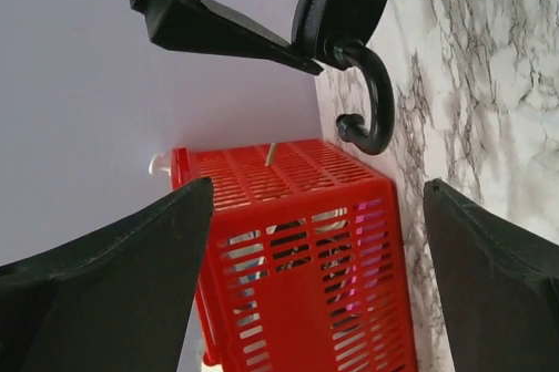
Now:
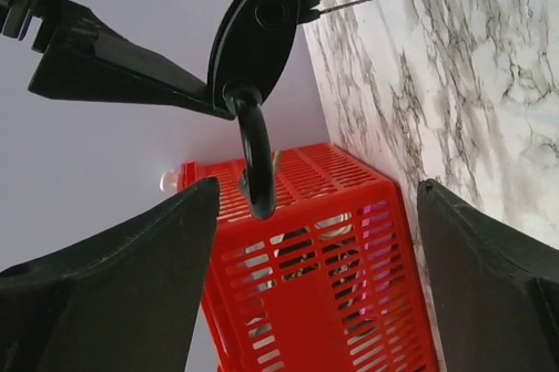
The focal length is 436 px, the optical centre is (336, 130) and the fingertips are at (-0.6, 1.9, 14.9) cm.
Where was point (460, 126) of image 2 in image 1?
[470, 129]
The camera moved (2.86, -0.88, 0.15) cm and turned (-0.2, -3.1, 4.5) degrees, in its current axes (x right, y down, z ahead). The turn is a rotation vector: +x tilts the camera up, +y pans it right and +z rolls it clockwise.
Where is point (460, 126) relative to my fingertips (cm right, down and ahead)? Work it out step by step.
Same point in image 1: (470, 129)
Lens distortion: small
Corrected for the turn = (470, 129) rotated by (0.2, 3.1, -4.5) degrees = (496, 116)
Parallax in x = 496 - 460 = 36 px
Pixels from centre = 496 - 336 = 160 px
Depth = (focal length * move right - pixels from centre * move ahead) / parallax = (436 * 2.86 - 160 * 0.15) / 36 = (1246.96 - 24) / 36 = 1222.96 / 36 = 34.0 cm
Right of the camera = (x - centre x) * depth / focal length = (460 - 336) * 34.0 / 436 = 9.7 cm
Down from the camera = (y - centre y) * depth / focal length = (126 - 130) * 34.0 / 436 = -0.3 cm
From the fingertips = (right, down, depth) - fingertips = (9.7, -0.3, 34.0) - (-0.6, 1.9, 14.9) = (10.3, -2.2, 19.1) cm
Between the fingers? no
